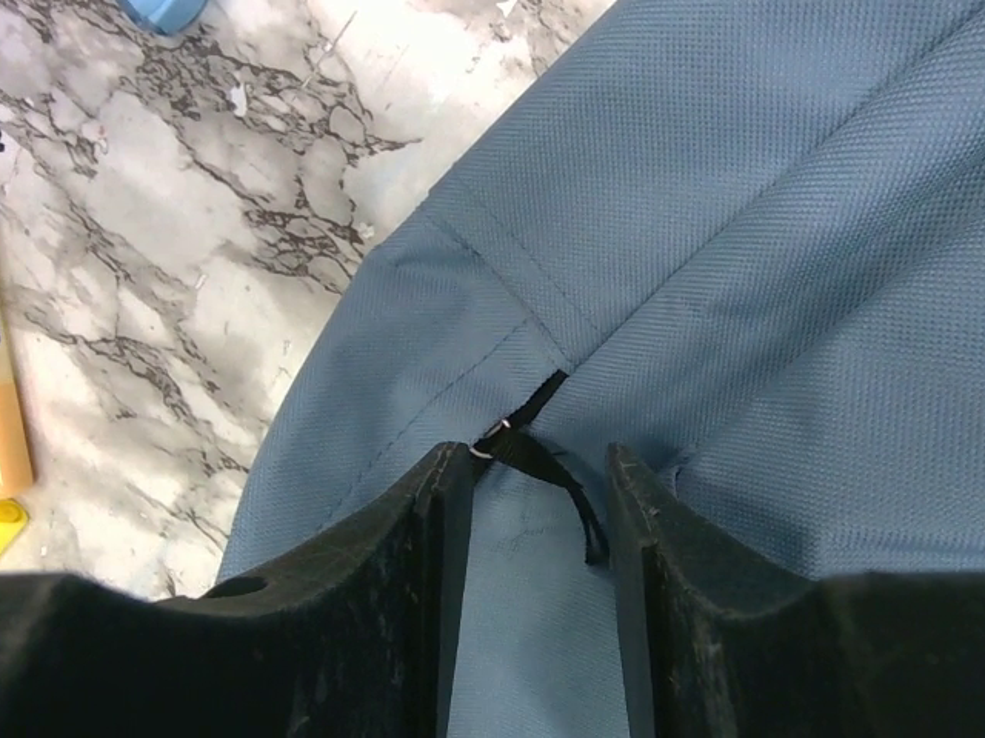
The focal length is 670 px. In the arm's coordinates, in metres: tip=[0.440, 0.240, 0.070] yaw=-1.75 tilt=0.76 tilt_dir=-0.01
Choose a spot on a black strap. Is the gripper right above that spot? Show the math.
Black strap: pixel (508, 446)
Spot straight below the gripper: (552, 437)
Error right in the picture ~ -0.012 m
Error up in the picture ~ -0.003 m
Picture right, in the arm's axes = (cos(yaw), sin(yaw)) = (cos(-1.75), sin(-1.75)) = (-0.178, -0.984)
Picture up, in the arm's axes = (-sin(yaw), cos(yaw)) = (0.984, -0.178)
Move = error right * picture right + error up * picture up = -0.012 * (-0.178, -0.984) + (-0.003) * (0.984, -0.178) = (-0.001, 0.012) m
Goal = tip + move = (0.440, 0.240) + (-0.001, 0.012) = (0.439, 0.252) m
Length of the move = sqrt((-0.001)**2 + 0.012**2) = 0.012 m
Lined up (within 0.02 m)? 0.012 < 0.02, so yes
